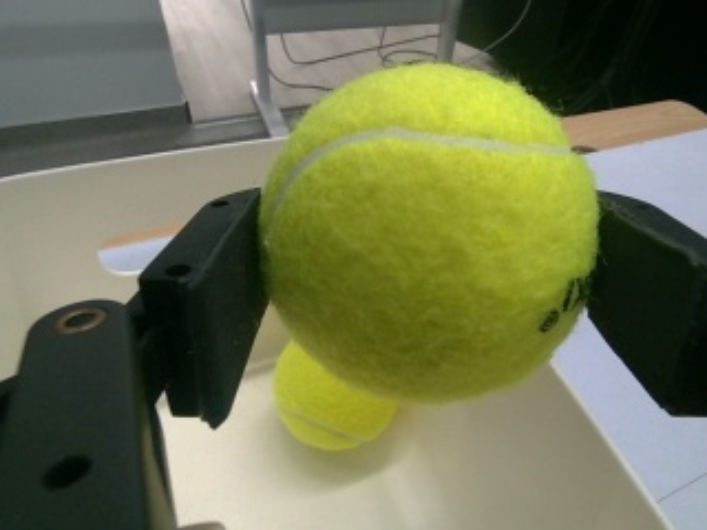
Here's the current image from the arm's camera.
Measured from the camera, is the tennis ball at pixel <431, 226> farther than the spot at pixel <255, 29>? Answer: no
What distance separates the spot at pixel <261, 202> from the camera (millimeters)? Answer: Close to 105 millimeters.
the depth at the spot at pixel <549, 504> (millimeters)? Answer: About 151 millimeters.
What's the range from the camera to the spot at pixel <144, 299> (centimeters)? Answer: 7.9 centimeters or so.
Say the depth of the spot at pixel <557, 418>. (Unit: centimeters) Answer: 14.2 centimeters, roughly.
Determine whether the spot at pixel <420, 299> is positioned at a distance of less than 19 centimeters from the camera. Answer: yes
